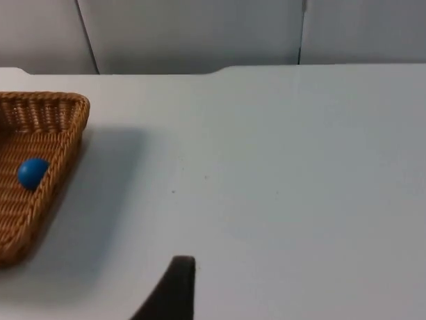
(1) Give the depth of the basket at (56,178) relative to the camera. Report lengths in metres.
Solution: 0.511m.
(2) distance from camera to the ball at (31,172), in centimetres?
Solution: 56.3cm.
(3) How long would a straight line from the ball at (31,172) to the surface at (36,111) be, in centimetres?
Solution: 12.8cm.
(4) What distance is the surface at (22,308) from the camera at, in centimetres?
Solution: 44.5cm.
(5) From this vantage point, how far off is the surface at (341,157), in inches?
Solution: 23.9in.
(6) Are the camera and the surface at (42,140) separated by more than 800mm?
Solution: No.
